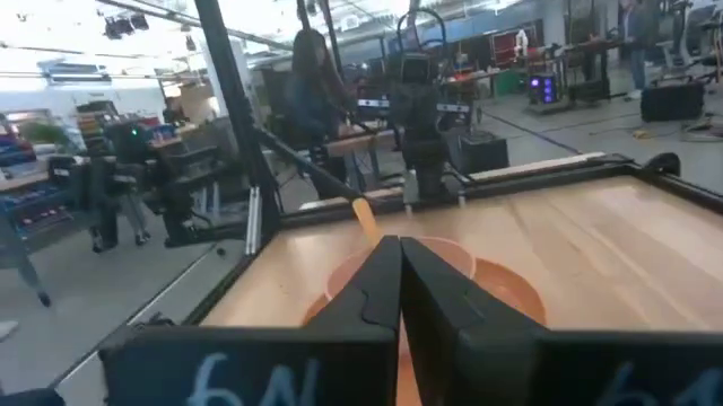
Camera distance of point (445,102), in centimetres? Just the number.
57.5

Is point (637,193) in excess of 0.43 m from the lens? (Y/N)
Y.

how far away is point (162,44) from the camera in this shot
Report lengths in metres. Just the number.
4.274

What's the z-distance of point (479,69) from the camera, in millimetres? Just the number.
5019

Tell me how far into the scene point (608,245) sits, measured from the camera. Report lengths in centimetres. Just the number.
46.7

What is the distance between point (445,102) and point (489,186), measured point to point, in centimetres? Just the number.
24.6

